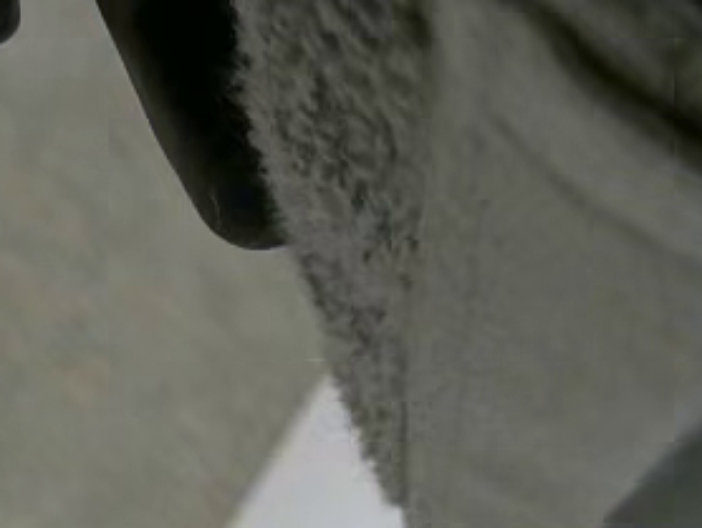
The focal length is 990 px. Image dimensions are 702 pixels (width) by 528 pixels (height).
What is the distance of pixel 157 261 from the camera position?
0.67 meters

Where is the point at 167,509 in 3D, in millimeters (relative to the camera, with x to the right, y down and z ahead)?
(-129, 172, 678)

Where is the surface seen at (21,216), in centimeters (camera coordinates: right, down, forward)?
(-21.7, -3.1, 63.9)

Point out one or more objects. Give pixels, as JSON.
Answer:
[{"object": "towel", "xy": [549, 221]}]

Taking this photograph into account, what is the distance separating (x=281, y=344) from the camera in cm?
70.0

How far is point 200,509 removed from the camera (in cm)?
68.6

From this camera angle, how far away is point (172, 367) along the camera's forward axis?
67.5 cm

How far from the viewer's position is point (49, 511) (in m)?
0.65

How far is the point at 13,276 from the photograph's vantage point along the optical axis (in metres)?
0.64

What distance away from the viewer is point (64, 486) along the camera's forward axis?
2.148ft

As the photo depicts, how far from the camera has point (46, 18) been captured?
2.097ft
